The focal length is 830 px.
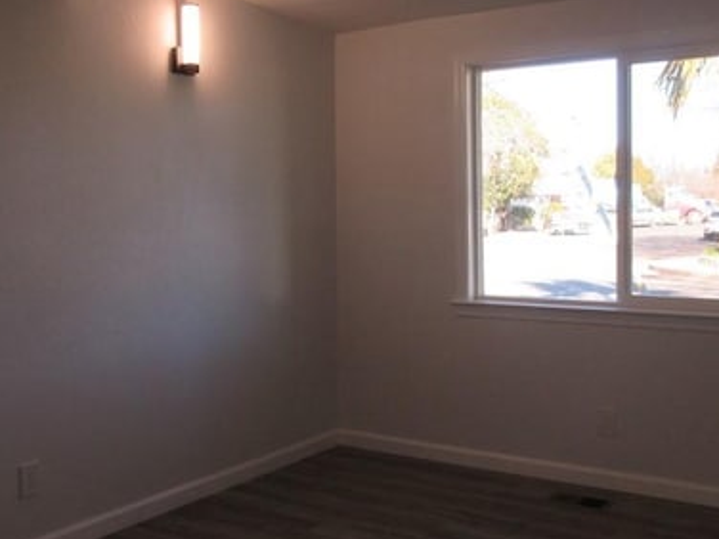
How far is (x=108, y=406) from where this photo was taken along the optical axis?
136 inches

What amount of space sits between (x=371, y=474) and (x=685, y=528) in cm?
148

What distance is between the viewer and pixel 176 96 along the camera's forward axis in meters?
3.70

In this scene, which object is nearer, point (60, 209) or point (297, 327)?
point (60, 209)

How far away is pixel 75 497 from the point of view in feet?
10.9

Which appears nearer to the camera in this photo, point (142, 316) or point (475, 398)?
point (142, 316)

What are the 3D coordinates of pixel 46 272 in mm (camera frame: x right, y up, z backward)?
(-1206, -10, -3180)

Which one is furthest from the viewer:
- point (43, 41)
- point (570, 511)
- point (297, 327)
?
point (297, 327)

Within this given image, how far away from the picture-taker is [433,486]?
13.4ft

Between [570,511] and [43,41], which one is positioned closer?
[43,41]

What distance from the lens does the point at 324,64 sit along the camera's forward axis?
4.64 meters

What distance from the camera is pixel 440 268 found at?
4461 millimetres

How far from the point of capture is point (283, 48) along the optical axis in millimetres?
4317

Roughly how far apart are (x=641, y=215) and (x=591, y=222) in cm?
24

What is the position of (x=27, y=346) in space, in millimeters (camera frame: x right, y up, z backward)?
(-1255, -292, -3125)

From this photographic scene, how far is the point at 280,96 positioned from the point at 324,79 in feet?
1.41

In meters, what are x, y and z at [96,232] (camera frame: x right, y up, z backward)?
(-1.07, 0.15, -3.36)

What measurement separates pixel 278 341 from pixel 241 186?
2.80 ft

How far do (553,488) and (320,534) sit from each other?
1.24 meters

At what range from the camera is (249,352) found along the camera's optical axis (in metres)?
4.20

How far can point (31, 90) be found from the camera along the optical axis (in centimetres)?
309

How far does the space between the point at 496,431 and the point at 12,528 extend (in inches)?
93.1

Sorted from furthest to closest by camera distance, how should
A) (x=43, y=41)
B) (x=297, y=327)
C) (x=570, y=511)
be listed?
1. (x=297, y=327)
2. (x=570, y=511)
3. (x=43, y=41)
